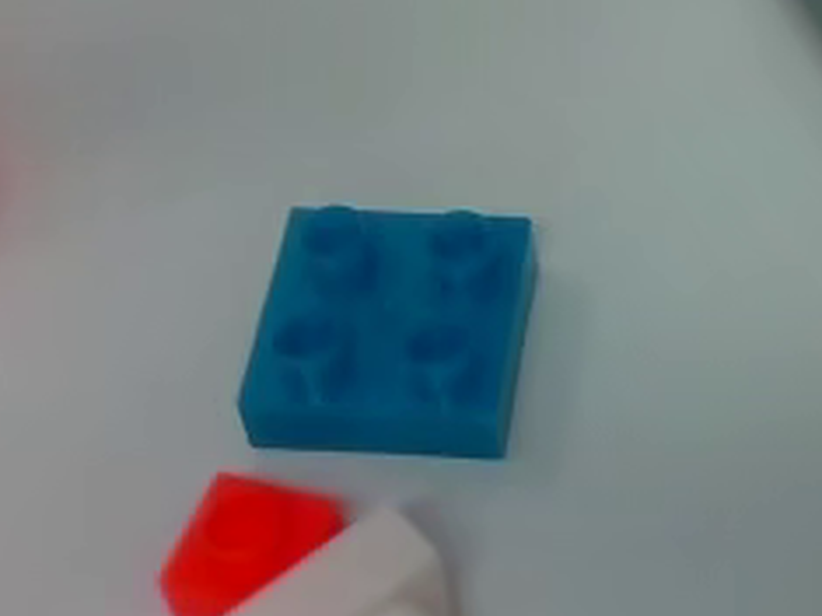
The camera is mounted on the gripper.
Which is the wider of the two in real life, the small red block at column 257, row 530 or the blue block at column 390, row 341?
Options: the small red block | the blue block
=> the blue block
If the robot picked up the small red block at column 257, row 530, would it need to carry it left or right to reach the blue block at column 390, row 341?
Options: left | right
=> right
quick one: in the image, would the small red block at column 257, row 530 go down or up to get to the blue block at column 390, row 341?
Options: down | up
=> up
